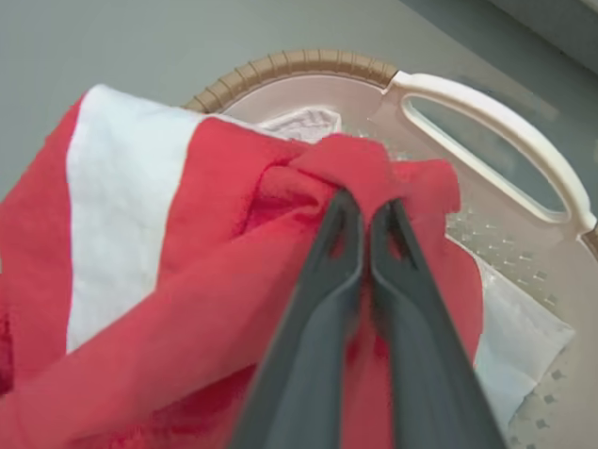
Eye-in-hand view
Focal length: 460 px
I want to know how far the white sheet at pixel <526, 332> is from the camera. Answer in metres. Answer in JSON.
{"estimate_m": 0.257}

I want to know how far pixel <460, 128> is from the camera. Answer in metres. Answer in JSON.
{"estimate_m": 0.369}

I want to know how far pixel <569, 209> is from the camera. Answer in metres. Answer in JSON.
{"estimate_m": 0.199}

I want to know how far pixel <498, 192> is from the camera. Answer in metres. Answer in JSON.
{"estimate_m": 0.225}

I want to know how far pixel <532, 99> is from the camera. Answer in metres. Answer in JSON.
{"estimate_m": 0.387}

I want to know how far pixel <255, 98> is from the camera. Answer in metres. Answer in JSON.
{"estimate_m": 0.211}

